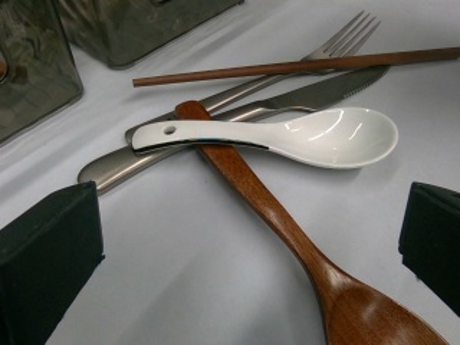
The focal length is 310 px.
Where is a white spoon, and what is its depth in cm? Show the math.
Position in the image: (339, 138)
Edges: (132, 138), (397, 138)
Apparent size = 397 - 132 = 265 px
True size ≈ 13.2 cm
Distance from the camera = focal length · true size / apparent size = 310 · 13.2 / 265 = 15.4 cm
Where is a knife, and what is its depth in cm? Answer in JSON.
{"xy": [120, 164], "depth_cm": 15.6}
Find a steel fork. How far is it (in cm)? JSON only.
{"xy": [342, 46], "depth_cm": 24.4}
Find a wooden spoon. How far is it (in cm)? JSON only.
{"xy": [365, 319], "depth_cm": 10.7}
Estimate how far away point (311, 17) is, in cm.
27.0
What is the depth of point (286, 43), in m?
0.241
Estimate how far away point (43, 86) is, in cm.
16.5
